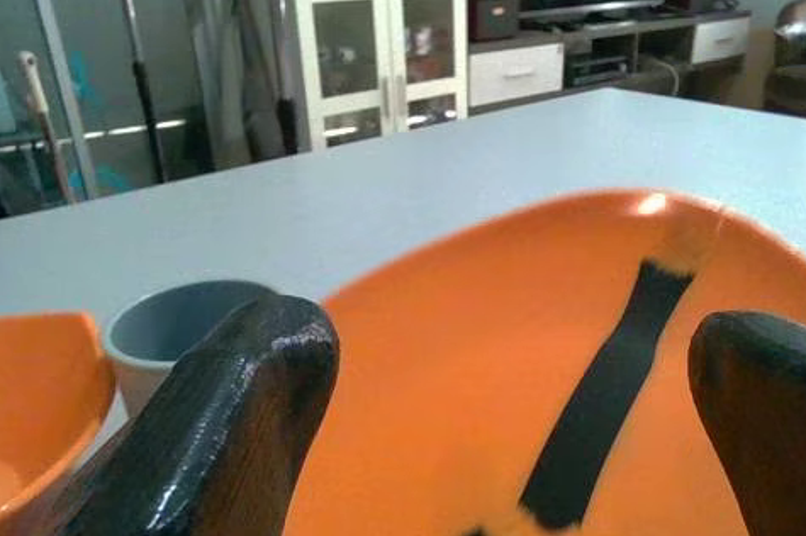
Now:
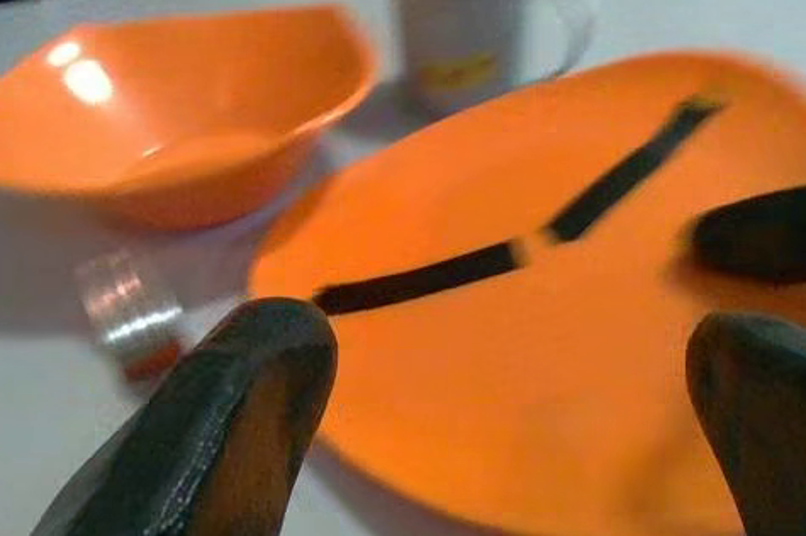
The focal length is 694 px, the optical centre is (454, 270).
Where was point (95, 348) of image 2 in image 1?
out of view
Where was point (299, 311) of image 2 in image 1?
on the gripper
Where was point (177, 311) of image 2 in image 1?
out of view
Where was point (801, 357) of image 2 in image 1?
on the gripper
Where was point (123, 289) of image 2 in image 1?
out of view
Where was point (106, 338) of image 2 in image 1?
out of view
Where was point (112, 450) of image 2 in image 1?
on the gripper
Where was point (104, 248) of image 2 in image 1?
out of view
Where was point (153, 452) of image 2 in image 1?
on the gripper
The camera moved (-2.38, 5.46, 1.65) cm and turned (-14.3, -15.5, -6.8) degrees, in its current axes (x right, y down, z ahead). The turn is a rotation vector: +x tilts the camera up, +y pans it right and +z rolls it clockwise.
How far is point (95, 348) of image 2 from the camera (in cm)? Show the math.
In image 1: out of view, so can't triangulate
Depth by eye ≈ 25.2 cm
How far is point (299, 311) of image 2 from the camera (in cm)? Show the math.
In image 1: it moves with the camera, so can't triangulate
Depth by eye ≈ 9.3 cm
